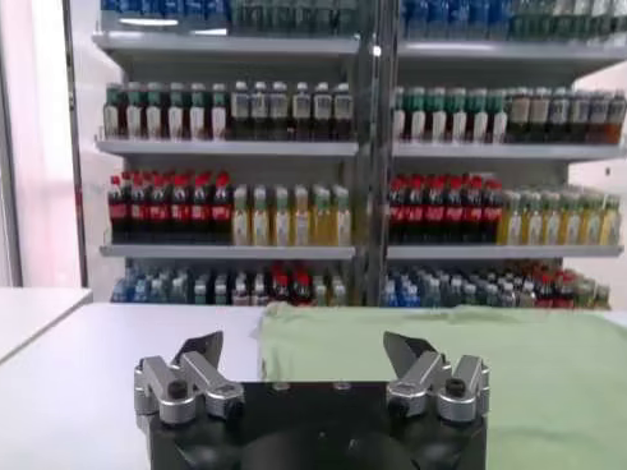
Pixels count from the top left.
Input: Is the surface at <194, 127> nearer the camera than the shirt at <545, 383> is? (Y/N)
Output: N
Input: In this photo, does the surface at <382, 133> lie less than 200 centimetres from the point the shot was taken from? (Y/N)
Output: Y
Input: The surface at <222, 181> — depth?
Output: 1.492 metres from the camera.
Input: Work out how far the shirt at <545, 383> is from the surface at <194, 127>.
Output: About 1.289 metres, straight-line.
